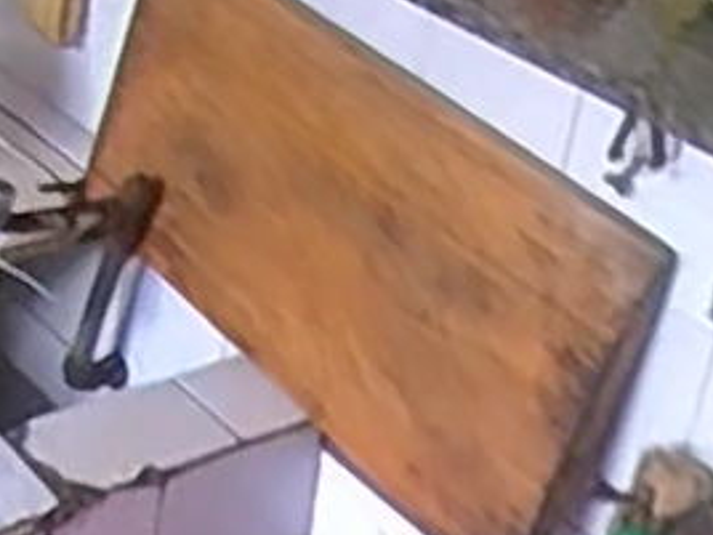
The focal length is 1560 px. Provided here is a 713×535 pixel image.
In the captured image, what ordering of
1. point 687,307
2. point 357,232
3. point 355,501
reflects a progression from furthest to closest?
1. point 355,501
2. point 357,232
3. point 687,307

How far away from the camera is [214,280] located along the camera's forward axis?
4.176ft

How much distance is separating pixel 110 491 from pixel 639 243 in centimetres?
40.8

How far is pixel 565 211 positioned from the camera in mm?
1028

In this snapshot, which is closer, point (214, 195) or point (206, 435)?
point (206, 435)

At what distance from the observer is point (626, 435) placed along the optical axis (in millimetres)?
1036

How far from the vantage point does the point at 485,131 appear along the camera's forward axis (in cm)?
104.1

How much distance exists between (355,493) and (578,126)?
15.39 inches

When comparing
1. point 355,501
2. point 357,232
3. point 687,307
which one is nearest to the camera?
point 687,307

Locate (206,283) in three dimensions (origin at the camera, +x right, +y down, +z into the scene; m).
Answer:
(-0.124, 0.013, 1.282)

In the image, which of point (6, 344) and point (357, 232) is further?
point (6, 344)

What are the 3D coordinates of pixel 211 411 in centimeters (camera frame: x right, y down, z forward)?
(-10.9, 10.8, 117.5)

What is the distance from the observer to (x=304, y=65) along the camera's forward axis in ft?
3.873

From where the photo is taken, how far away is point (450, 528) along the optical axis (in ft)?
3.642

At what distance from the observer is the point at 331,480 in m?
1.257

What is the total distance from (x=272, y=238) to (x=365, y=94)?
157mm

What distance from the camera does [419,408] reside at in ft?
3.652

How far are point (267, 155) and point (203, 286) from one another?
0.442 feet

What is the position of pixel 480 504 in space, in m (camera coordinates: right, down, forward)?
(0.083, 0.159, 1.052)

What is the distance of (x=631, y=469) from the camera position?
1.039 m

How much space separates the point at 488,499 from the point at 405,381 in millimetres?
114

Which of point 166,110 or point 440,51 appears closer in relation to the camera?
point 440,51

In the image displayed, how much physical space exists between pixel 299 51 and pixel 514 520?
1.278 ft
